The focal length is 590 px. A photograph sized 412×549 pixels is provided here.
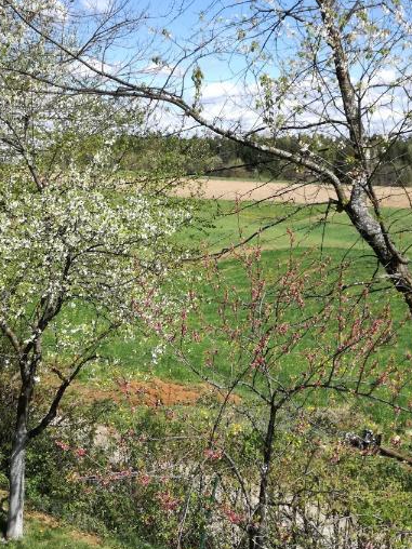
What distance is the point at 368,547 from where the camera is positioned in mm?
6287

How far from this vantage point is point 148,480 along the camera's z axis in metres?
5.61

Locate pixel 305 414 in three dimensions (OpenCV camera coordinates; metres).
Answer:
(1.00, 1.38, 6.18)

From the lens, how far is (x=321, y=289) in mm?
6943

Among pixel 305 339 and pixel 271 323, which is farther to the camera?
pixel 305 339

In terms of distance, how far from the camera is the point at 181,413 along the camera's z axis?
8.50 metres

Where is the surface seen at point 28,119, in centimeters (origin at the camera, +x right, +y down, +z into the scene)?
(-211, -185, 687)

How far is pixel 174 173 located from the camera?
22.9 feet

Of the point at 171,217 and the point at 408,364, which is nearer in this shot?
the point at 408,364

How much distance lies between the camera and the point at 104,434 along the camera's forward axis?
9290mm

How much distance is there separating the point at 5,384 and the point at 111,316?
2542mm

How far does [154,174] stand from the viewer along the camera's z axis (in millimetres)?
7980

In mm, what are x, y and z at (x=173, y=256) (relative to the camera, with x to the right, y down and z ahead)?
(-406, -237, 7444)

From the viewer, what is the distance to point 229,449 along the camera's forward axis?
8.24 metres

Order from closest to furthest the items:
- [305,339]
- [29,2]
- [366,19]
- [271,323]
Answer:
[366,19] < [271,323] < [29,2] < [305,339]

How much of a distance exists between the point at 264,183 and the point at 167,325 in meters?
3.11

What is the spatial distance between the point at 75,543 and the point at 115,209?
3.82 m

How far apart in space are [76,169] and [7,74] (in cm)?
153

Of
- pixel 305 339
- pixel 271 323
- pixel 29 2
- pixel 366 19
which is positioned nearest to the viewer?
pixel 366 19

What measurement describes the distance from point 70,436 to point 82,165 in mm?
3841

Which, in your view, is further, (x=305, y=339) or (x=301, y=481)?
(x=305, y=339)

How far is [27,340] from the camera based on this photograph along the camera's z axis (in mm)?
6452

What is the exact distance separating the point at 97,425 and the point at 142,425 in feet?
2.32
